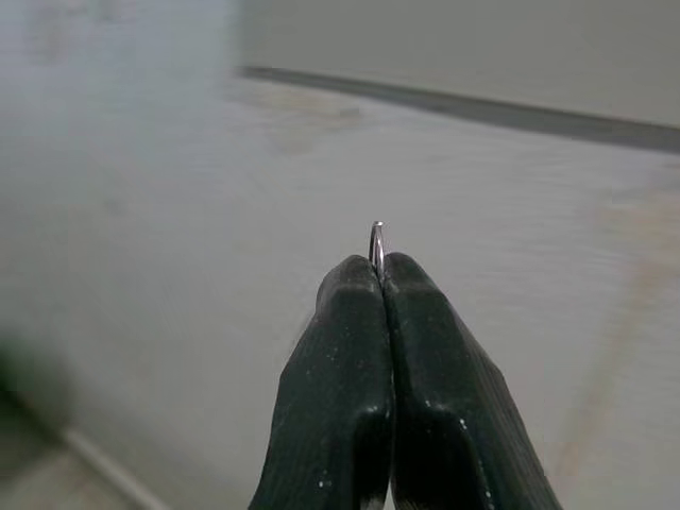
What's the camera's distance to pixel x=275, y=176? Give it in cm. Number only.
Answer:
34.1
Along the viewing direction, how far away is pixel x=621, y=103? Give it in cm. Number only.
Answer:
21.1
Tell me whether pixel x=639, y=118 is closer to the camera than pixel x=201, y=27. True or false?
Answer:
True
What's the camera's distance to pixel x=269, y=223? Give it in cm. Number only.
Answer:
36.2
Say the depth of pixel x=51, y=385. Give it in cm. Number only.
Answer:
85.0
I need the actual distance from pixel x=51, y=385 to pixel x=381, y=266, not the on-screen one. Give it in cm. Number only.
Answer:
98.9
